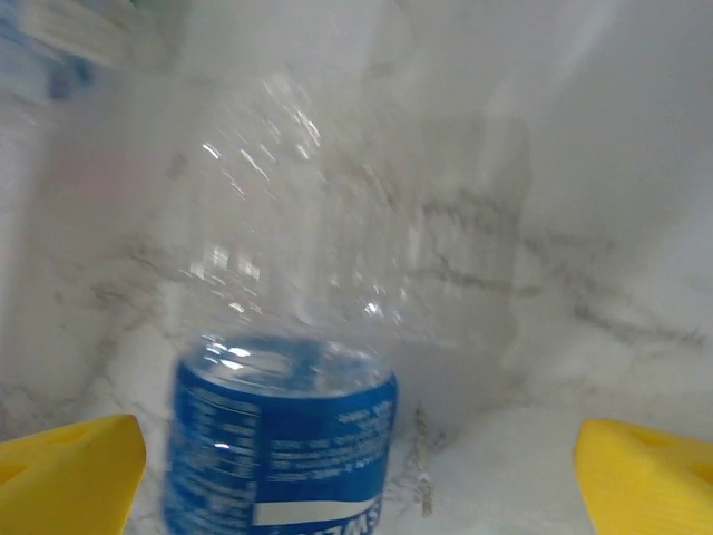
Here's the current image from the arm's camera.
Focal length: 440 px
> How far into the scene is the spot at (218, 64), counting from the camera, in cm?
Around 18.9 cm.
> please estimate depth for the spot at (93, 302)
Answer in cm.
Around 23.1 cm.
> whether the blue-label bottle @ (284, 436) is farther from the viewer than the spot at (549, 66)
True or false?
False.
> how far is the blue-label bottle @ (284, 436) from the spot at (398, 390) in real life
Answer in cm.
Around 5.7 cm.
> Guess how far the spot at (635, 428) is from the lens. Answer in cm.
Around 8.4 cm.
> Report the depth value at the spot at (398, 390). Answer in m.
Around 0.146 m.
